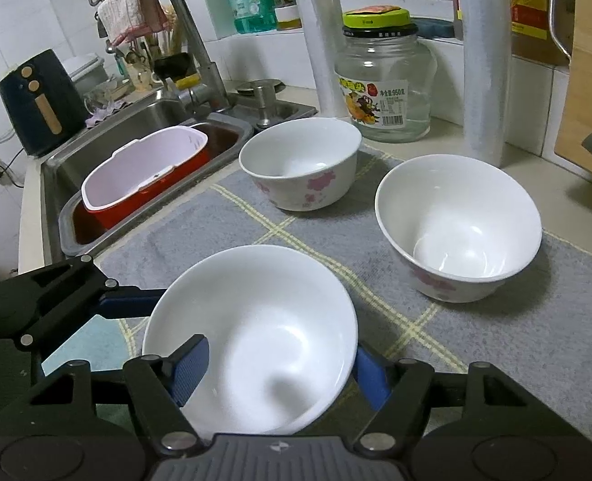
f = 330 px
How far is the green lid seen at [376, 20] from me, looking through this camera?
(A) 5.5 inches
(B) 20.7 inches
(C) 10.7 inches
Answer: C
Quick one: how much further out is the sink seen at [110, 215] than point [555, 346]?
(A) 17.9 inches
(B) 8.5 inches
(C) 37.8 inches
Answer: B
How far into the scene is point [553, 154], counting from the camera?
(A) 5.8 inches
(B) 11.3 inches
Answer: B
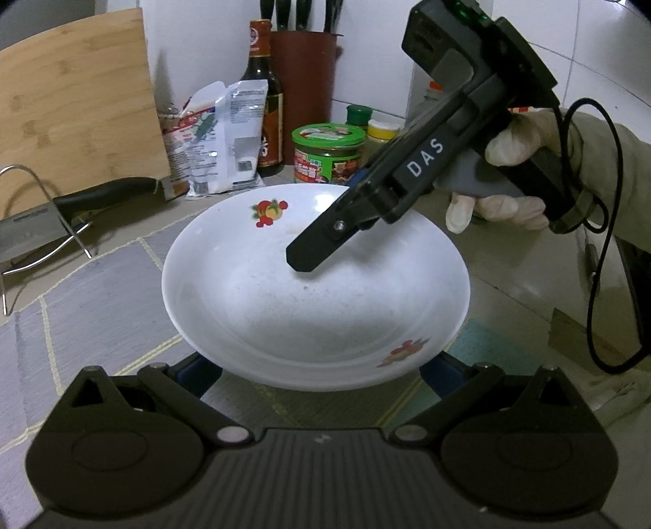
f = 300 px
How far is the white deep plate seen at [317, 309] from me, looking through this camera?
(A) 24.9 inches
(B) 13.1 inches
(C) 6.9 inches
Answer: C
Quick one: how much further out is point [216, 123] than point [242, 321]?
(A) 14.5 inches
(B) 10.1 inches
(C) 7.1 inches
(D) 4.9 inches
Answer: C
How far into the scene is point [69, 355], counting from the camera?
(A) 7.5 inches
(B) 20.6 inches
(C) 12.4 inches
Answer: A
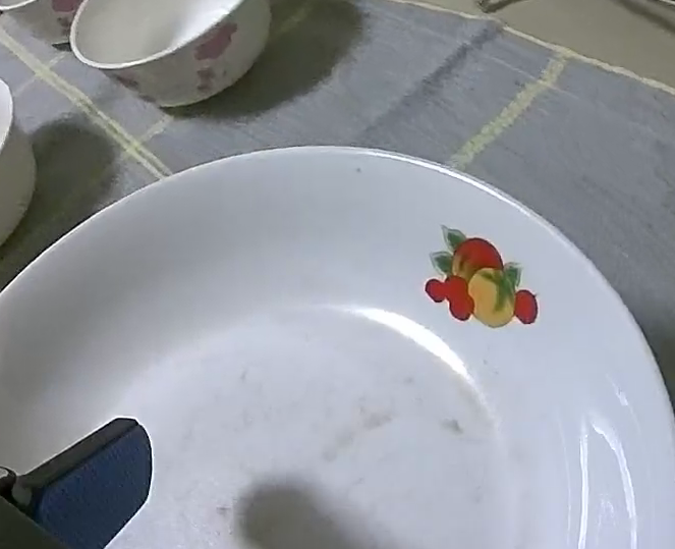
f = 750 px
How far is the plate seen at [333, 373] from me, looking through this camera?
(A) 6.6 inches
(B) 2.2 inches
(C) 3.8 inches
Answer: A
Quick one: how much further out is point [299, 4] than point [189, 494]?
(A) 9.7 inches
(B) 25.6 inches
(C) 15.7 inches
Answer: A
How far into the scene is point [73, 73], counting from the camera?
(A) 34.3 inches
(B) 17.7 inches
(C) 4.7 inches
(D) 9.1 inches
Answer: B
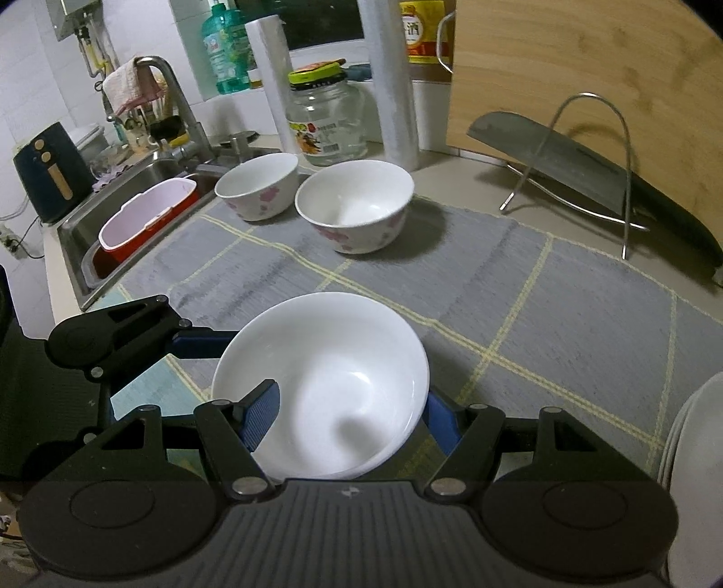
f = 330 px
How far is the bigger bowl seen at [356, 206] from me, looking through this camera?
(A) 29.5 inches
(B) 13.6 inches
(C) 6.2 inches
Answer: B
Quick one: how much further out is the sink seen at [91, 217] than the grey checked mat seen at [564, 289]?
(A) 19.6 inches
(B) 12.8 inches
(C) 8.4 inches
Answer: A
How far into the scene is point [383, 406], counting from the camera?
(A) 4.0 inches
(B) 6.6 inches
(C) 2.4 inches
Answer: B
